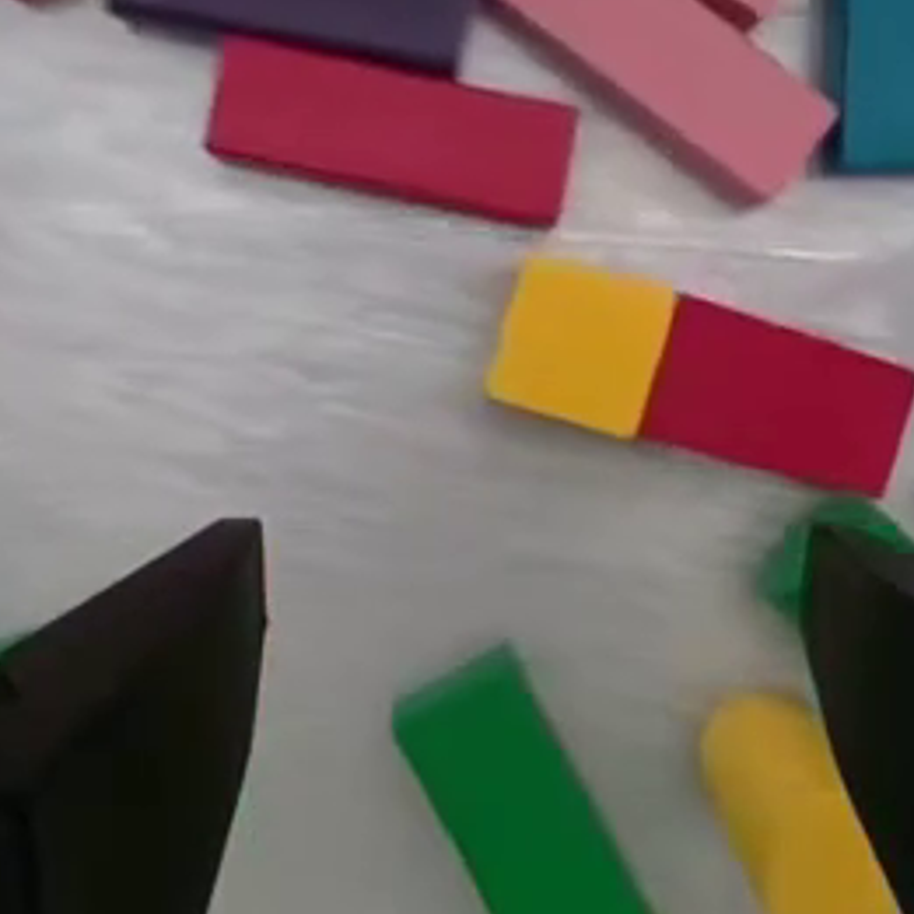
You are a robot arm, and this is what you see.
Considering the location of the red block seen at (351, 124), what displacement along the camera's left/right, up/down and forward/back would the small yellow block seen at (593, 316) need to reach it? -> 4.8 cm to the left, 4.0 cm up, 1.5 cm forward
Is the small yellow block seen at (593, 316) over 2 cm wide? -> Yes
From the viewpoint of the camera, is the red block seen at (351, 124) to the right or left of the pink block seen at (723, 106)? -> Left
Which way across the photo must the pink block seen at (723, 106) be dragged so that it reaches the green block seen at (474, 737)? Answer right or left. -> Left
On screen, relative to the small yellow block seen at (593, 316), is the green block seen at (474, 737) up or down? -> Down
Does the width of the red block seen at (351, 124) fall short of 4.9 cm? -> Yes
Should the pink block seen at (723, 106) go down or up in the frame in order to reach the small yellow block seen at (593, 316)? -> Down
